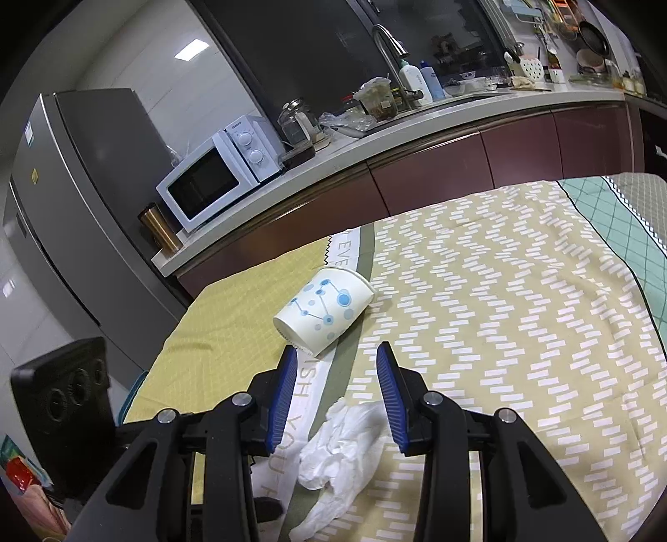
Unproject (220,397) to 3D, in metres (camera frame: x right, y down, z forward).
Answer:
(-0.132, 0.126, 0.254)

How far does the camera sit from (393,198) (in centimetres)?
64.9

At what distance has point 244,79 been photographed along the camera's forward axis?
2.810 ft

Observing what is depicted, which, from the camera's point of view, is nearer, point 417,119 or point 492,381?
point 492,381

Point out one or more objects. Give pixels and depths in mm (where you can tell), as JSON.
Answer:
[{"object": "white microwave", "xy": [221, 171], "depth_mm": 764}, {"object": "tissue", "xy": [342, 442], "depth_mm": 129}, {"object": "grey fridge", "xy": [75, 188]}, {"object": "kitchen counter", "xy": [417, 134], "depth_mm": 542}]

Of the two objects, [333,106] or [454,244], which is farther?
[333,106]

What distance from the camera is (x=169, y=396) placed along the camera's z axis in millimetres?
302

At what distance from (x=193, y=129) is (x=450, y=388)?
1.38 m

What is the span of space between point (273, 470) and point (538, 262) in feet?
0.97

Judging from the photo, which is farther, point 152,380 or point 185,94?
point 185,94

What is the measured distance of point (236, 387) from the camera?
0.26m

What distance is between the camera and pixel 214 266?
76.2cm

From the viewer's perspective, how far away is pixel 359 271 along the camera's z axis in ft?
1.03

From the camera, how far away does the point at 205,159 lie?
733mm

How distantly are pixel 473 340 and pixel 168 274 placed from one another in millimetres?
912

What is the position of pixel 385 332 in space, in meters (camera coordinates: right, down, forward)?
(0.045, 0.039, 0.224)

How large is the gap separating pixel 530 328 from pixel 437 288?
9.9cm

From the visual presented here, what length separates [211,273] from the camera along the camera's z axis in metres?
0.78
